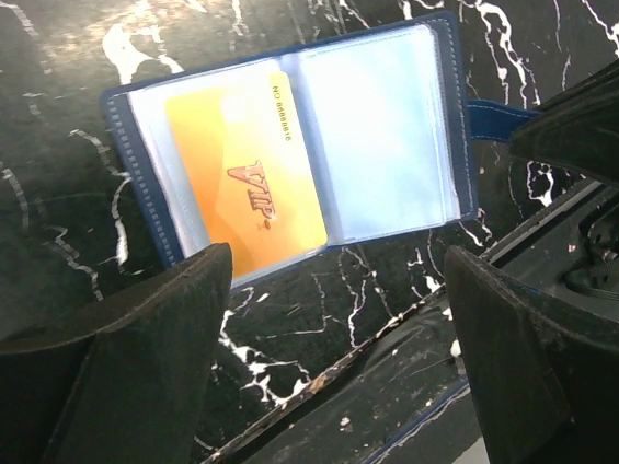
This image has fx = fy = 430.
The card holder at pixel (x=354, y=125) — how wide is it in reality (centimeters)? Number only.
9.5
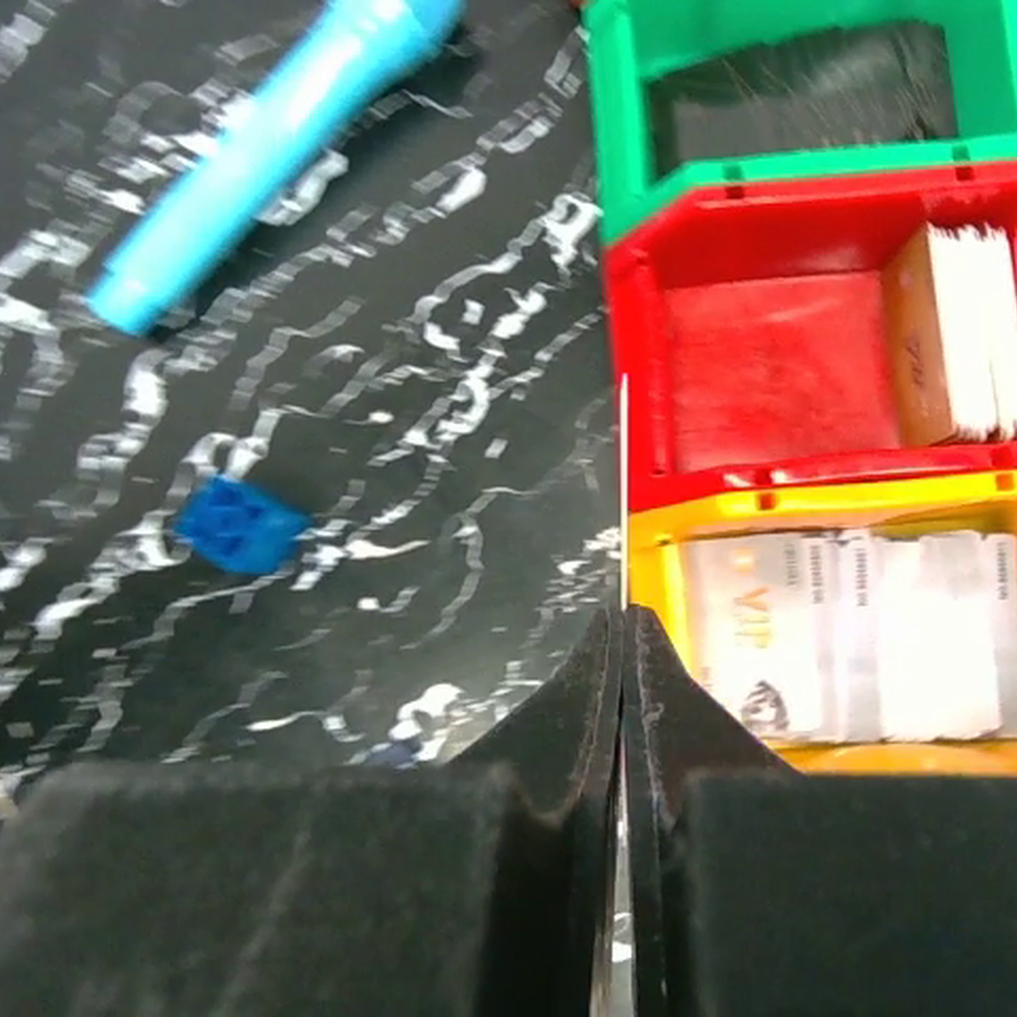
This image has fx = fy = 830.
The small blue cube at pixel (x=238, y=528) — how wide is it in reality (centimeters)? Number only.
4.9
